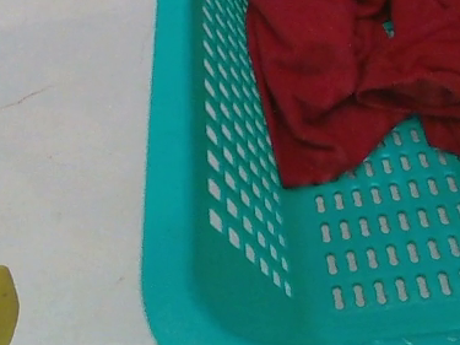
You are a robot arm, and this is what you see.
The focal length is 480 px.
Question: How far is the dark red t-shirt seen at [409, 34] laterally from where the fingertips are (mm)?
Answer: 81 millimeters to the right

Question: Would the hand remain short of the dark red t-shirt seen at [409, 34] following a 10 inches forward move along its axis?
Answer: No

